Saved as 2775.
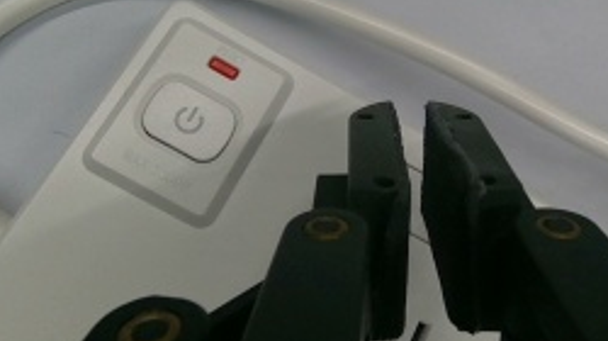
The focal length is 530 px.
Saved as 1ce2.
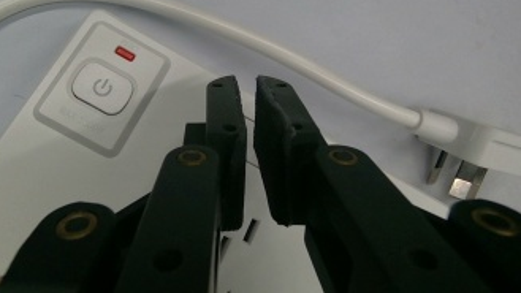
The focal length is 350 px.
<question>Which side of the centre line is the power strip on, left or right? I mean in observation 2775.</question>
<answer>Left</answer>
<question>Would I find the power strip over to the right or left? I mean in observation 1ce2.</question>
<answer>Left</answer>
